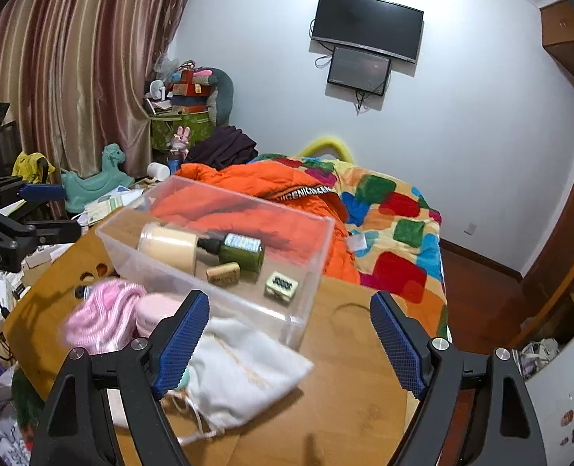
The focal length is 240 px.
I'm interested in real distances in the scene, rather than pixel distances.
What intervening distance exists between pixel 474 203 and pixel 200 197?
198.3cm

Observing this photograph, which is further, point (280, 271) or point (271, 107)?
point (271, 107)

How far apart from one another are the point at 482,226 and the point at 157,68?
3091 millimetres

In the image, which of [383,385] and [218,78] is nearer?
[383,385]

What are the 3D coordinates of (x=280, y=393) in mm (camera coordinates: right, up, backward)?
(-5, -126, -161)

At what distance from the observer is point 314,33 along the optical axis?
1254mm

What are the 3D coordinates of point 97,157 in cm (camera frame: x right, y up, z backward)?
(-150.7, 59.5, -141.4)

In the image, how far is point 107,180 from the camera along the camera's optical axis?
1450 millimetres

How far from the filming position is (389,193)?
87.0 centimetres

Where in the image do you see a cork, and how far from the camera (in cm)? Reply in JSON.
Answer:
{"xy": [224, 274], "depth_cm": 27.5}

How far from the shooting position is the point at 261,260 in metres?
0.299

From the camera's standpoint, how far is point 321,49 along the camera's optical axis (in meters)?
1.350

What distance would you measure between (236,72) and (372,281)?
6.170ft

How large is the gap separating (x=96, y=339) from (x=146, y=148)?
198.4cm

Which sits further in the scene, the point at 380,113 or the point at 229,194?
the point at 380,113

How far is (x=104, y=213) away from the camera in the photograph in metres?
0.709

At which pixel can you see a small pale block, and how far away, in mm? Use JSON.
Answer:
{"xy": [280, 285], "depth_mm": 279}

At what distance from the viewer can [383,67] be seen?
122.2 cm

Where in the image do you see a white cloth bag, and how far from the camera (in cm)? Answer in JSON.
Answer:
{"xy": [245, 367], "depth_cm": 17.5}

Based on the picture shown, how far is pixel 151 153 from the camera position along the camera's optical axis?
5.659 feet
